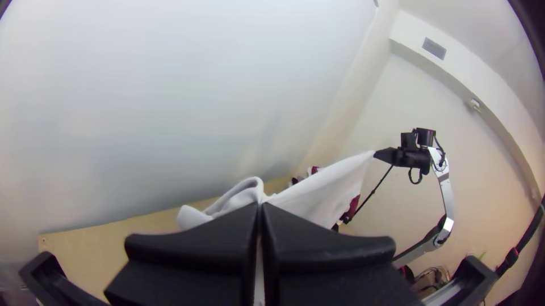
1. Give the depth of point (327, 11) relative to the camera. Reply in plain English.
Along the camera's viewing axis, point (327, 11) is 0.561 m out.
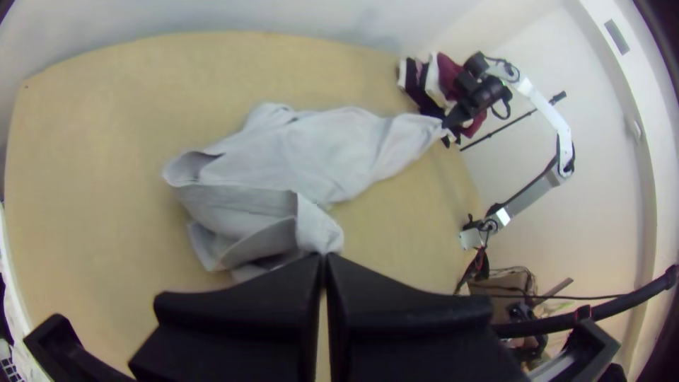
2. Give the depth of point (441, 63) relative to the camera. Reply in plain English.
Along the camera's viewing axis, point (441, 63) is 0.629 m out.
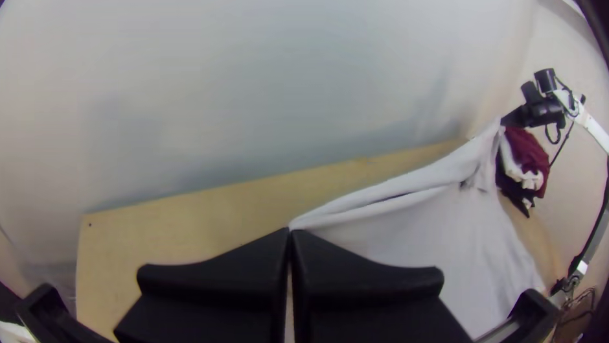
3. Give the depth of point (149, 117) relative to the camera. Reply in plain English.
Along the camera's viewing axis, point (149, 117) is 0.258 m out.
